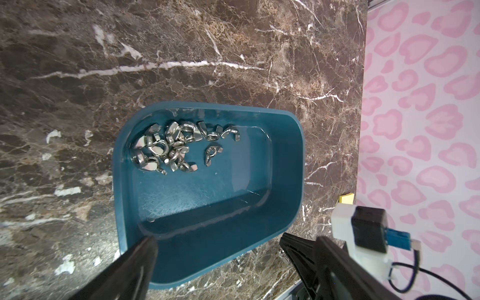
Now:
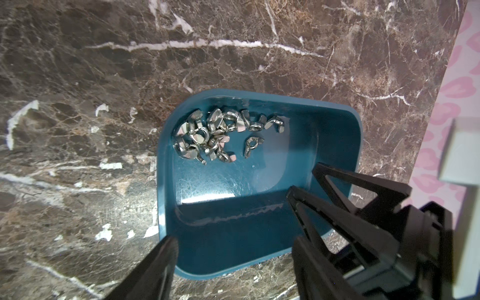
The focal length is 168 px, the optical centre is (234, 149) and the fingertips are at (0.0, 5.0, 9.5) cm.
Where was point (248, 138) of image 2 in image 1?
[208, 148]
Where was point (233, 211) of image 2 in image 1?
[203, 218]
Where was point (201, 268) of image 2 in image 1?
[168, 277]
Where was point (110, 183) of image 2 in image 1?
[69, 210]
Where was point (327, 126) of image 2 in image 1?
[275, 129]
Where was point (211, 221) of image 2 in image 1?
[179, 233]
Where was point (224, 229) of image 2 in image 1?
[193, 238]
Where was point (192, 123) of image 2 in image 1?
[149, 136]
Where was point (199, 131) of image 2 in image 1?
[157, 144]
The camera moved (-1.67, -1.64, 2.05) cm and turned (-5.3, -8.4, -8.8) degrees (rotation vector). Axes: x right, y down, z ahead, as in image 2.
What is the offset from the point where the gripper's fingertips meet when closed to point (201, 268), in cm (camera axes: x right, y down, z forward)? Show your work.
Same point in image 1: (168, 277)
Lens distortion: small
Corrected for the turn = (168, 277) rotated by (5.3, 8.4, 8.8) degrees = (183, 240)
Parallax in y = 240 - 268 = -28 px
Pixels from centre = 240 - 149 = 91 px
Depth = (focal length × move down - pixels from centre × move ahead) / parallax = (168 × (-1.64) - 91 × 2.05) / (-28) = (-275.52 - 186.55) / (-28) = -462.07 / (-28) = 16.5 cm
Right of the camera ≈ -3.3 cm
Down from the camera ≈ 11.0 cm
Offset = (right, down, depth) - fingertips = (-3.3, 11.0, 16.5) - (0.0, 5.0, 9.5) = (-3.3, 6.0, 7.0) cm
Between the fingers? no
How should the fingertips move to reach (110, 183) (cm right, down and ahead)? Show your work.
Same point in image 1: (69, 210)
Lens distortion: small, but non-square pixels can throw off triangulation
Estimated depth ≈ 16.8 cm
Right of the camera ≈ -12.3 cm
Down from the camera ≈ 3.2 cm
Offset = (right, down, depth) - fingertips = (-12.3, 3.2, 16.8) - (0.0, 5.0, 9.5) = (-12.3, -1.8, 7.3) cm
Between the fingers? no
